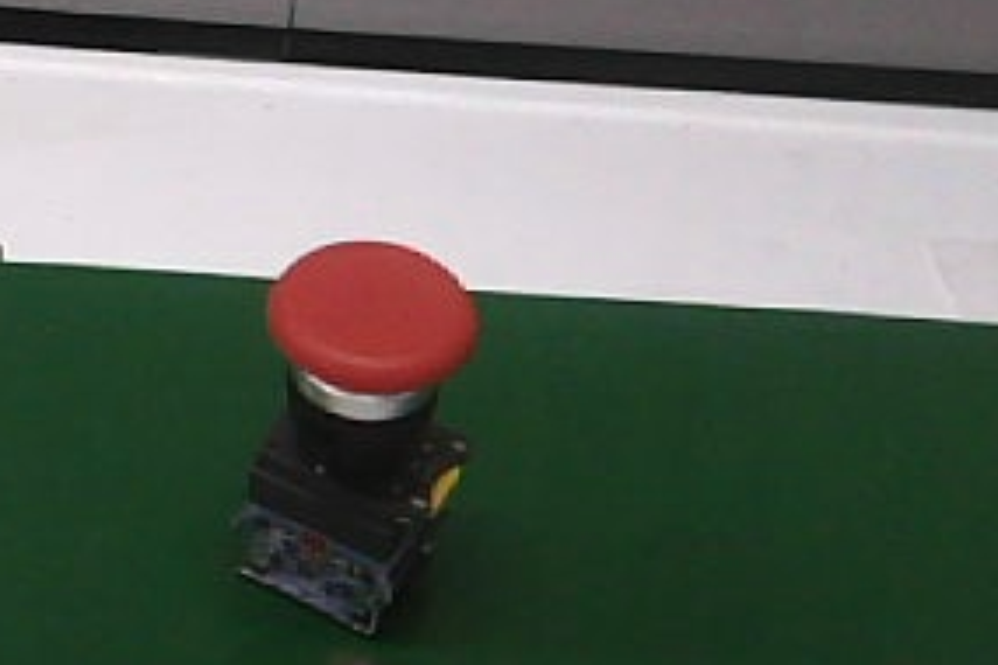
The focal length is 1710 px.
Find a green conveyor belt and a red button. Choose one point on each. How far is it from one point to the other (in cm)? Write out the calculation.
Green conveyor belt: pixel (782, 572), depth ≈ 36.8 cm
Red button: pixel (369, 316), depth ≈ 30.8 cm
Offset across the image ≈ 10.6 cm
Depth offset = 36.8 - 30.8 = 6.0 cm
Total distance = √(offset across the image² + depth offset²) = √(10.6² + 6.0²) = 12.2 cm
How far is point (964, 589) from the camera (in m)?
0.367
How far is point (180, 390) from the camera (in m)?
0.398
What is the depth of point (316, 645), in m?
0.348
